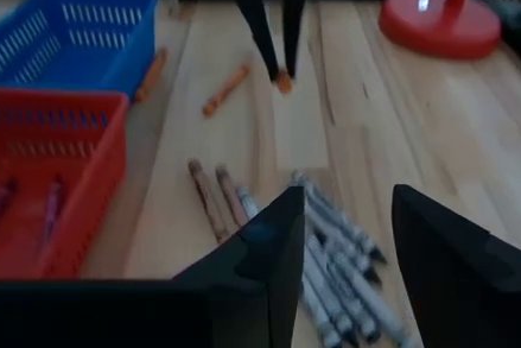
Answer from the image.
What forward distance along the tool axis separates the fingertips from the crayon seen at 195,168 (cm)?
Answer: 16.1
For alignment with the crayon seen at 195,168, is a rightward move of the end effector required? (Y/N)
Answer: N
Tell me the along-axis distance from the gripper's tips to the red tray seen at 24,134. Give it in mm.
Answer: 154
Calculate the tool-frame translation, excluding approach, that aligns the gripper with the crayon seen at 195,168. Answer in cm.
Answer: 9.7 left; 6.6 down
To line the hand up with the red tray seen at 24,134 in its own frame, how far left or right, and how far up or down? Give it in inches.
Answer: 8.4 left; 1.5 down
